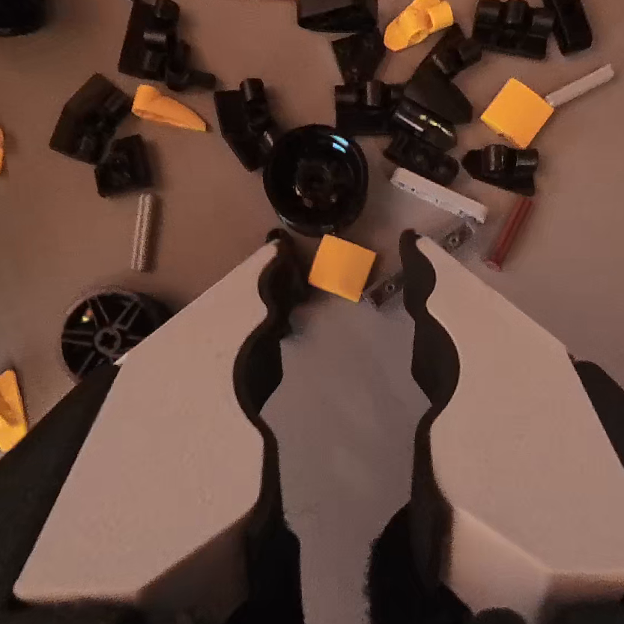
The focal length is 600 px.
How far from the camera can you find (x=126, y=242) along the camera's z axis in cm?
19.1

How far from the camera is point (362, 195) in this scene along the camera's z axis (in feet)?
0.570

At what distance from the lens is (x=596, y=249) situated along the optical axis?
0.592 ft

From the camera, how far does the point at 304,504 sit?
7.18 inches

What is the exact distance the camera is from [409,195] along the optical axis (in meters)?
0.186

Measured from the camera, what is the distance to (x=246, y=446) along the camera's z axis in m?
0.081

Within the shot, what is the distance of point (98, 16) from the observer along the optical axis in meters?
0.197

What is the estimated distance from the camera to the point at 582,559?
0.065 meters

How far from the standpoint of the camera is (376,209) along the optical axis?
18.6 centimetres
